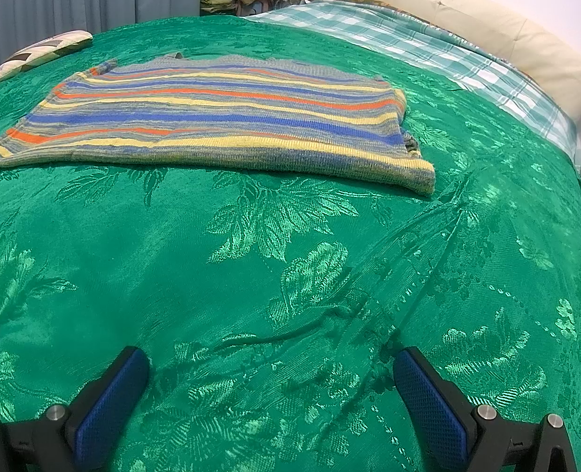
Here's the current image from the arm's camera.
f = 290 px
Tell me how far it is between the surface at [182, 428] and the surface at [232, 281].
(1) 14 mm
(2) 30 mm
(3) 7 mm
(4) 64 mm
4
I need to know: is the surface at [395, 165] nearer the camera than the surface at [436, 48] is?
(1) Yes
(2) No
1
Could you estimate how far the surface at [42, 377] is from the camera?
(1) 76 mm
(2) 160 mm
1
